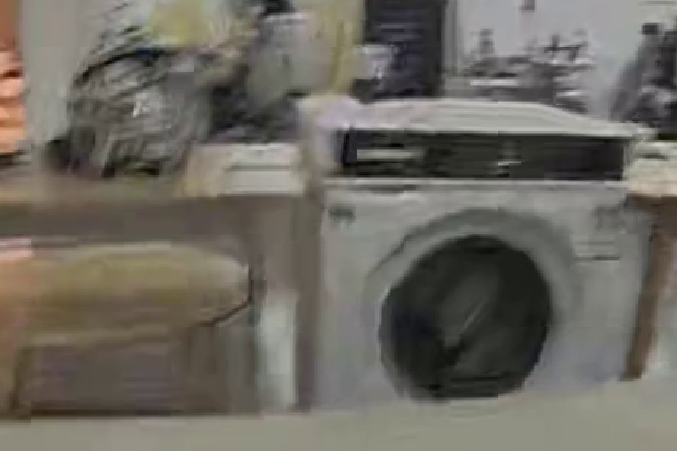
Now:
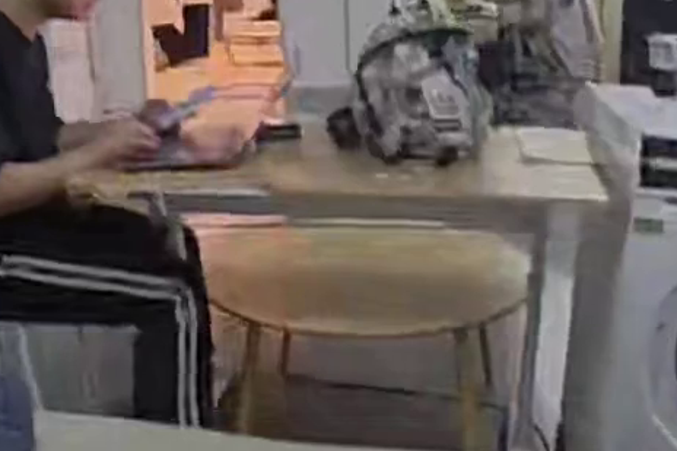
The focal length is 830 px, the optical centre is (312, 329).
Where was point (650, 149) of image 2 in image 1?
[348, 143]
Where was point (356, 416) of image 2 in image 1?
hidden
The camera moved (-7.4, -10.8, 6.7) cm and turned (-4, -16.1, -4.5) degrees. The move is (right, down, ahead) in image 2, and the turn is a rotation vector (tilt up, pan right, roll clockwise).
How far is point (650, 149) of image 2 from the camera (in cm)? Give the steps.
Match in image 1: (348, 143)
Lens distortion: too large to triangulate
Depth ~ 124.7 cm
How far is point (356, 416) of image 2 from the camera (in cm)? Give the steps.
Match in image 1: hidden, so can't triangulate
Depth ~ 217.0 cm
